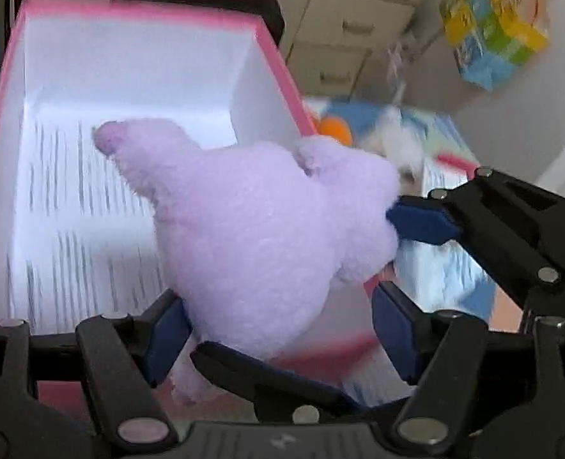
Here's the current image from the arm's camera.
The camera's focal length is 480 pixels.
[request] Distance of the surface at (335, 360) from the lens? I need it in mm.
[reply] Close to 233 millimeters.
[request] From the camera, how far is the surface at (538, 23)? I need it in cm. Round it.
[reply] Approximately 84 centimeters.
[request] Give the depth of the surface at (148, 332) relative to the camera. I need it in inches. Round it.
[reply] About 4 inches from the camera.
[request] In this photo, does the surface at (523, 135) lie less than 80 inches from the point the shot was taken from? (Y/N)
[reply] Y.
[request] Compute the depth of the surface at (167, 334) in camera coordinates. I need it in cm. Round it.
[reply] Close to 12 centimeters.
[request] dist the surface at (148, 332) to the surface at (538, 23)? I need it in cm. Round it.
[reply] They're about 104 centimeters apart.
